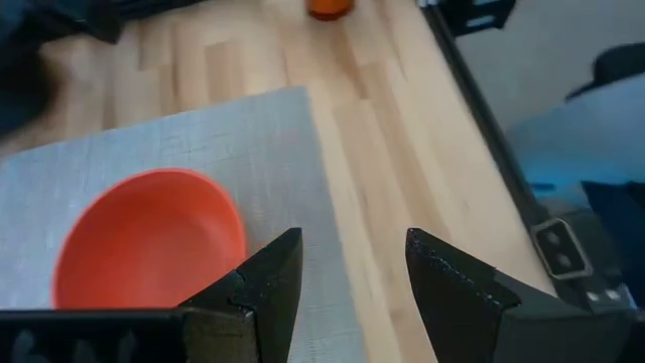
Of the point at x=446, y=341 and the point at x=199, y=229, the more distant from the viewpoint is the point at x=199, y=229.
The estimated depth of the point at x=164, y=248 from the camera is 12 in.
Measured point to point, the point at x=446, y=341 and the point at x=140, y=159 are 15 in apart.
